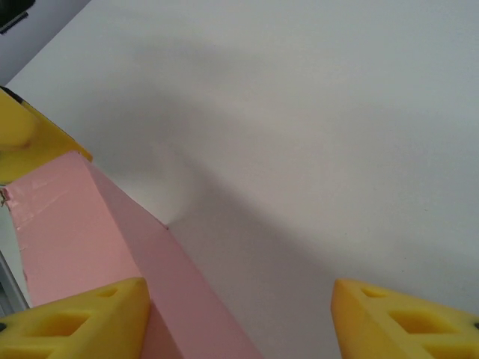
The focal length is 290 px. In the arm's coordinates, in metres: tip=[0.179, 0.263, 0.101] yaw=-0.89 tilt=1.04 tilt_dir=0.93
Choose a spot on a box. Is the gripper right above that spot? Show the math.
Box: pixel (83, 239)
Spot straight below the gripper: (305, 315)
Gap right in the image ≈ -0.069 m
Gap up in the image ≈ 0.023 m
Image right, in the arm's axes = (cos(yaw), sin(yaw)) = (cos(-0.89), sin(-0.89)) = (0.629, -0.777)
Image up, in the arm's axes = (-sin(yaw), cos(yaw)) = (0.777, 0.629)
Move = gap right × image right + gap up × image up = -0.069 × (0.629, -0.777) + 0.023 × (0.777, 0.629) = (-0.026, 0.068) m
Target = tip + move = (0.179, 0.263) + (-0.026, 0.068) = (0.153, 0.331) m
Length of the move = √((-0.026)² + 0.068²) = 0.073 m
Lined up (within 0.02 m)? 0.073 ≥ 0.02, so no
